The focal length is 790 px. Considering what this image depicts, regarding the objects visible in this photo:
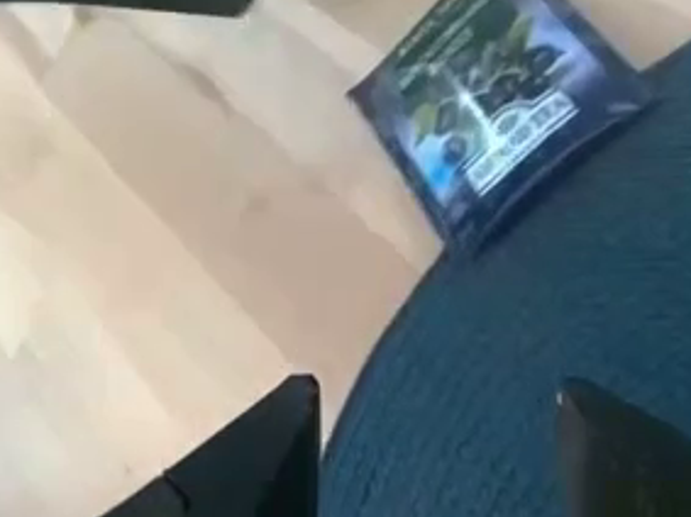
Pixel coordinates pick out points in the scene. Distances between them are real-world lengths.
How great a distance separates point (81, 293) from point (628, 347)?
0.706 ft

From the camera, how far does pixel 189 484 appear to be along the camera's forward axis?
0.237ft

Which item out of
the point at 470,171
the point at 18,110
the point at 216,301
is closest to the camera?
the point at 470,171

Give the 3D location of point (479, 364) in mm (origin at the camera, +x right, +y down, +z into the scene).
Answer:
(36, 28, 207)

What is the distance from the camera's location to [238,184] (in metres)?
0.276

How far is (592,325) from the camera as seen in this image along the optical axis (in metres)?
0.192

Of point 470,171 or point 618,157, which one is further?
point 470,171

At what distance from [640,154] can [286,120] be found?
121 mm

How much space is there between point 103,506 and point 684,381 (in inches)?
8.07

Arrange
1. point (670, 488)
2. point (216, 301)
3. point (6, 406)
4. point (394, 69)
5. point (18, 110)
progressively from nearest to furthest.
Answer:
point (670, 488)
point (394, 69)
point (216, 301)
point (6, 406)
point (18, 110)

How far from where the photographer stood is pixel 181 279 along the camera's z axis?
28.3cm

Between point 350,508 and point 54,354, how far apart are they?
15.5 centimetres

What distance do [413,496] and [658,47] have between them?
132 millimetres

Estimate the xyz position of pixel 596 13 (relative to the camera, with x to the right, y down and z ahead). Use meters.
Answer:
(0.067, -0.065, 0.210)

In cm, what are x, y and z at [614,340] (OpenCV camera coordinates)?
(6.5, 2.0, 18.8)

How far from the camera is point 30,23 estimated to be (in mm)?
378

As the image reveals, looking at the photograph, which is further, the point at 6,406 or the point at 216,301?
the point at 6,406

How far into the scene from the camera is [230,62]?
291 mm

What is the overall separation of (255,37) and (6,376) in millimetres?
176

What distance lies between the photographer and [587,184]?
0.658ft

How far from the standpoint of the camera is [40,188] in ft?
1.137

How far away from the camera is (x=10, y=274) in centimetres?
34.6

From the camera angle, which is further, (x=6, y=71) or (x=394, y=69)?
(x=6, y=71)
